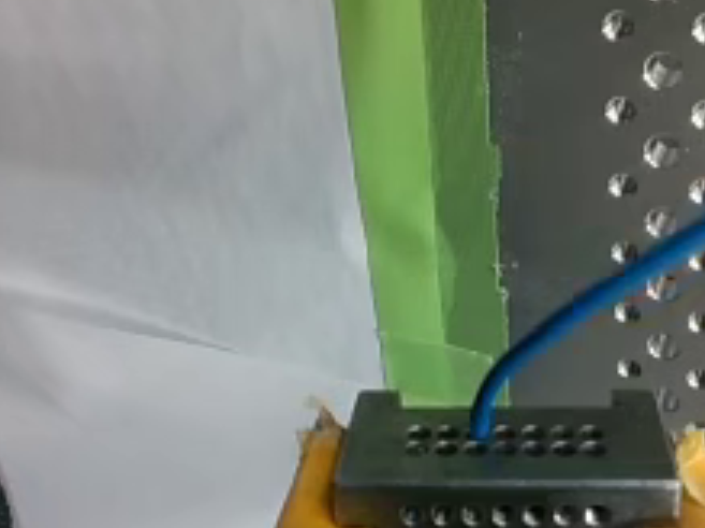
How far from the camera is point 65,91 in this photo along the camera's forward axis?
0.326 m

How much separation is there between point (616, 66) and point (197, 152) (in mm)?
140

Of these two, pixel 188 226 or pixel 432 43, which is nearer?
pixel 432 43

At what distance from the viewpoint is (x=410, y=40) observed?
0.800 ft

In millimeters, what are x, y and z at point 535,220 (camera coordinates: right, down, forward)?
(49, -12, 256)

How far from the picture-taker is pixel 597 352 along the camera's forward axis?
27.2cm

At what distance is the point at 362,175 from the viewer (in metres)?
0.277

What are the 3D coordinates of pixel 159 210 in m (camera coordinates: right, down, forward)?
(-0.063, -0.017, 0.337)

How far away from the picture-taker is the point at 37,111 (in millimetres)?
340

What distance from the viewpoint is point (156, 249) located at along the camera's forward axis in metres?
0.351

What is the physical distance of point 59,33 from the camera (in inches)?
12.26

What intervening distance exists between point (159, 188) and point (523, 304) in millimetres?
128

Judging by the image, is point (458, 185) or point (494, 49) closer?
point (494, 49)

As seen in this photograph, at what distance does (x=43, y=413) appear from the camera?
1.526ft

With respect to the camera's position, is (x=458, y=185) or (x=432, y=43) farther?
(x=458, y=185)

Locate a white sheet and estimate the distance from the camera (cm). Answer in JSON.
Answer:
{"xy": [91, 239], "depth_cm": 36.8}

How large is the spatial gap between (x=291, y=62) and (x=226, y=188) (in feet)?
0.188

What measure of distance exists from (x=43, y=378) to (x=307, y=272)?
0.609 ft
